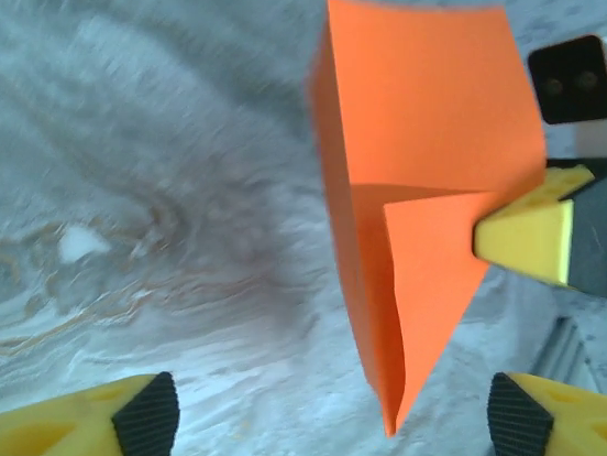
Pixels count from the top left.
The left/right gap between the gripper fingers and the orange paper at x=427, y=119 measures 1.6 inches right.
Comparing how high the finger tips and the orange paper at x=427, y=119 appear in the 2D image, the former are lower.
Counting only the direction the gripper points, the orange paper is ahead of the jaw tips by 5.0 inches.
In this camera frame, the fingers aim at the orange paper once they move up.
